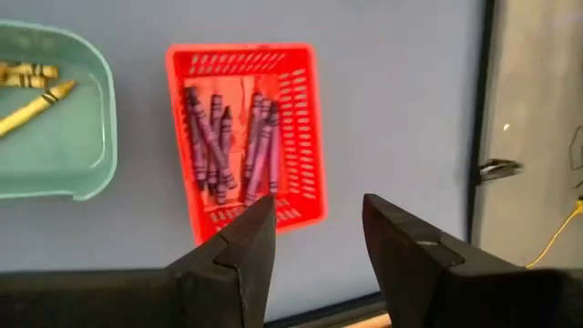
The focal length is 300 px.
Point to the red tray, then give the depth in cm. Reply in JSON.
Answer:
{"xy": [174, 64], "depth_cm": 20.2}

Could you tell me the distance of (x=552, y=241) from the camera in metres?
0.538

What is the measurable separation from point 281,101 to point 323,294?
0.226 meters

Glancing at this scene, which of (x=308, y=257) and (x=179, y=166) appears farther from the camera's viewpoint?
(x=308, y=257)

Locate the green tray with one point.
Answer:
(92, 173)

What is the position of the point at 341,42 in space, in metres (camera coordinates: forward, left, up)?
(0.314, -0.055, 0.129)

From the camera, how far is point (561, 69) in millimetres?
479

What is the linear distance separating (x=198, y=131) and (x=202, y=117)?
0.013 meters

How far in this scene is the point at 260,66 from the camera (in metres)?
0.264

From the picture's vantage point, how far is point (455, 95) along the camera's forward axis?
39.5cm

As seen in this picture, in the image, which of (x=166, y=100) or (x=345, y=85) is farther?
(x=345, y=85)

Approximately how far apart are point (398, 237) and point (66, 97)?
253 mm

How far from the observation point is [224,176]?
274 mm

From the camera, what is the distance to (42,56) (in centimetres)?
20.7

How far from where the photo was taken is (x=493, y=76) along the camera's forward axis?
39.6 centimetres

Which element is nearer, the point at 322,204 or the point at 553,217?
the point at 322,204

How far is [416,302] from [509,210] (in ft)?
1.677

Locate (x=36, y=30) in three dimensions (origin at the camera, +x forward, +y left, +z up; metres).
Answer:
(0.168, 0.144, 0.076)

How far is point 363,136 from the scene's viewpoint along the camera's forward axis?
0.342 m
